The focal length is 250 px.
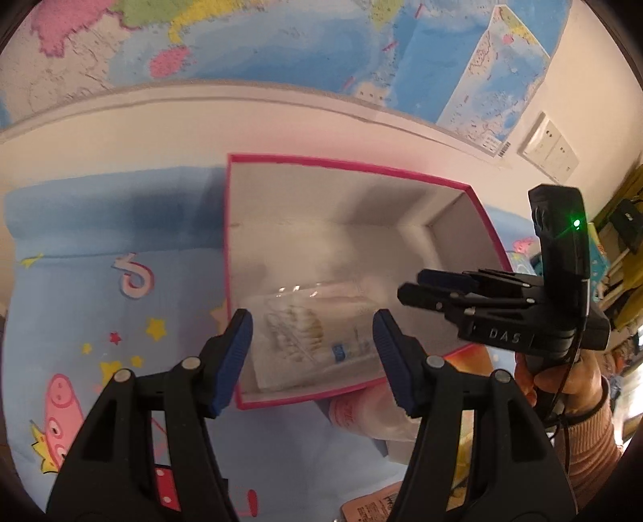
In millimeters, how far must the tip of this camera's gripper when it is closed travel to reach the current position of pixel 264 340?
72

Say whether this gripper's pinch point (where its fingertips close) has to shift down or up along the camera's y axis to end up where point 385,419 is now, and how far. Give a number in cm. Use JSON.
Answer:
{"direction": "down", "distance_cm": 6.0}

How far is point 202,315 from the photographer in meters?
0.205

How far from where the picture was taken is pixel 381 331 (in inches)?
3.96

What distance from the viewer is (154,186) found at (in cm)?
21.5

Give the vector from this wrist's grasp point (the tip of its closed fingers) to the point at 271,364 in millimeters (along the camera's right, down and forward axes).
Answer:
(-31, 50, 46)

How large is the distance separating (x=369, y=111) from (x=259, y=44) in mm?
120

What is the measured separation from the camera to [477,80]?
0.555ft

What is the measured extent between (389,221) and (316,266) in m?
0.115

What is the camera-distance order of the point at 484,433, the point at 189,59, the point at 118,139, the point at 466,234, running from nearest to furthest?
the point at 484,433 → the point at 189,59 → the point at 118,139 → the point at 466,234

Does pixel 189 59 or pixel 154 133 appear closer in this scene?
pixel 189 59

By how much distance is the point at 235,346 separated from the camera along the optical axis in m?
0.087

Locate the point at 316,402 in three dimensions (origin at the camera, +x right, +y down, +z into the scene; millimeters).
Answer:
(3, 129, 188)

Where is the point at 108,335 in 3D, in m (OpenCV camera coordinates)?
(-0.189, 0.076, 0.163)

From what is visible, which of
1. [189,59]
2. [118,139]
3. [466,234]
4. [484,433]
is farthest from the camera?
[466,234]

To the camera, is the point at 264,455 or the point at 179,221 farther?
the point at 179,221

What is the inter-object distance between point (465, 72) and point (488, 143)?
0.118 meters

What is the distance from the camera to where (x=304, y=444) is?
0.163 meters

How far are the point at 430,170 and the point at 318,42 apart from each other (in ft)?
0.690

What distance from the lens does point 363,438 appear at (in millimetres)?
175

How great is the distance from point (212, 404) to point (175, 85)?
0.226 m

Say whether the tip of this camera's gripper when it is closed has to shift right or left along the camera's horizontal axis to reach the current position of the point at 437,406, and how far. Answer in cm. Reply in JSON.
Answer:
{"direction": "right", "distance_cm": 3.5}

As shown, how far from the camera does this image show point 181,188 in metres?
0.225

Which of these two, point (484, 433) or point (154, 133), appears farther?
point (154, 133)

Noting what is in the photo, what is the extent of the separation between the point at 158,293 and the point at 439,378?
0.234m

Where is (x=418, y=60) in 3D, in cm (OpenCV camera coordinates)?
(9.6, -17.6, 15.7)

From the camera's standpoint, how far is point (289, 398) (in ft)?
0.359
